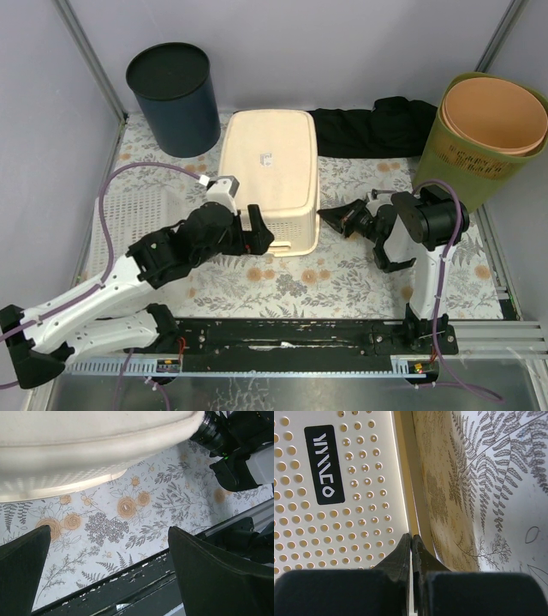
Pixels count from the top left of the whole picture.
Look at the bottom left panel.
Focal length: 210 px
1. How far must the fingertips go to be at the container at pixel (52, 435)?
0.08 metres
